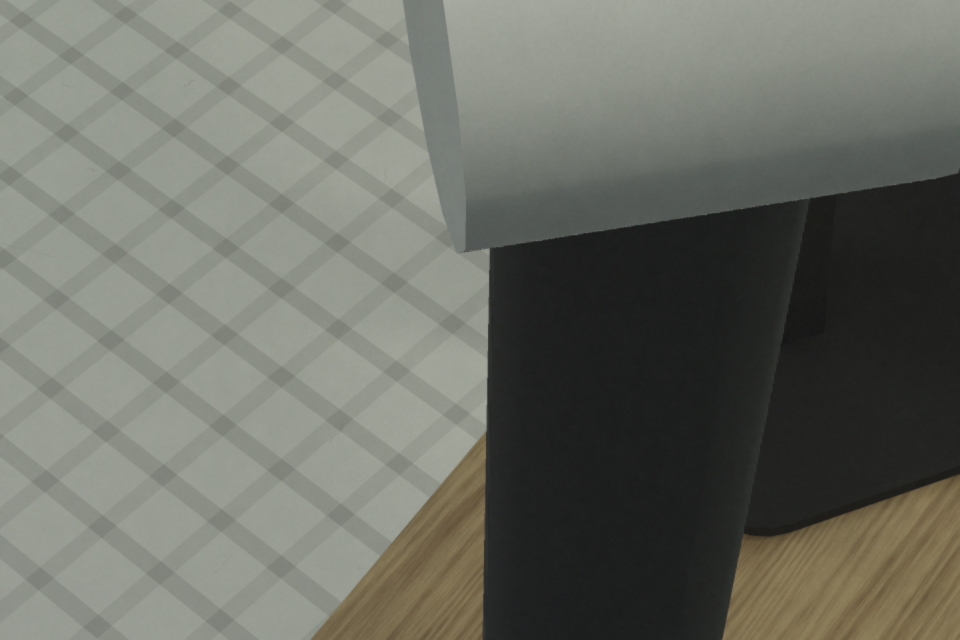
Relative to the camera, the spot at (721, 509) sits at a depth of 2 feet.
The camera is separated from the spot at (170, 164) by 5 feet.
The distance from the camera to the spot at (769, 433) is 4 feet.
